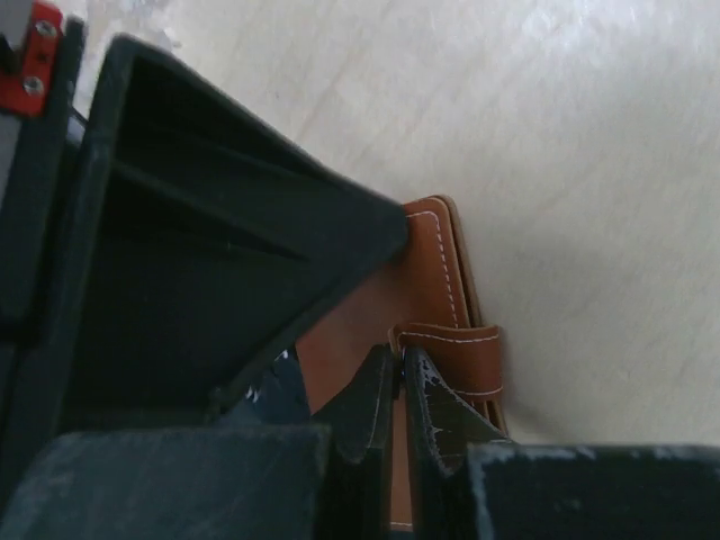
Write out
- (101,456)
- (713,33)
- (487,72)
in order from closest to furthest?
(101,456), (713,33), (487,72)

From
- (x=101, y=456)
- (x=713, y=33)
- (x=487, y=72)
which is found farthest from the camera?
(x=487, y=72)

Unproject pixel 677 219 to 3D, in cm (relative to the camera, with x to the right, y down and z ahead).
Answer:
(6.7, -1.1, 9.6)

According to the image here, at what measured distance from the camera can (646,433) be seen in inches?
4.37

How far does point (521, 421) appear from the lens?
0.431 ft

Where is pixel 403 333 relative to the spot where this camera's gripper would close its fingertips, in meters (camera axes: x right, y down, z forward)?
(-0.001, -0.010, -0.008)

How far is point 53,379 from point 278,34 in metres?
0.115

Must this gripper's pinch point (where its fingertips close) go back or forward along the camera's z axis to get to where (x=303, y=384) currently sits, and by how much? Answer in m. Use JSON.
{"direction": "forward", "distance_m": 0.035}

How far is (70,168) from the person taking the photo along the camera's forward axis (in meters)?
0.086

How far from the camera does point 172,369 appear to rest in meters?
0.091

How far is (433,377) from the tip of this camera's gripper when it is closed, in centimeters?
3.6

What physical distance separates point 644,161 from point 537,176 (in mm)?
23

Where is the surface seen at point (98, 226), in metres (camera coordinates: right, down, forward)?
(-0.045, -0.007, 0.088)

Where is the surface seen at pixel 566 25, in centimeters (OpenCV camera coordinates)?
(4.4, -5.2, 10.0)

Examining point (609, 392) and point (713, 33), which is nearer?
point (713, 33)

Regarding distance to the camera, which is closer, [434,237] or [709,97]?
[709,97]

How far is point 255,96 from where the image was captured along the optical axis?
160mm

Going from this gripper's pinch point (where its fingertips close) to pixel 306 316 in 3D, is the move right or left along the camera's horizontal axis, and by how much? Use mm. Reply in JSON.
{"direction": "left", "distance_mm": 25}

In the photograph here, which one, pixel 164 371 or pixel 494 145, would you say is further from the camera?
pixel 494 145

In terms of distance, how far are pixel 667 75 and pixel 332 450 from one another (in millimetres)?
98

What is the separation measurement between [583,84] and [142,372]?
10.4 cm

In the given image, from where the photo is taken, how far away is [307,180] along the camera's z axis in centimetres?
11.9

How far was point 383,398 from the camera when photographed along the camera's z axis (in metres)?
0.098

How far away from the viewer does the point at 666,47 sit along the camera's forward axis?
9.0cm

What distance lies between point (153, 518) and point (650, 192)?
10.5 cm

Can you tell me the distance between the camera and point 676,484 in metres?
0.029

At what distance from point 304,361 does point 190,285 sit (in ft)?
0.276
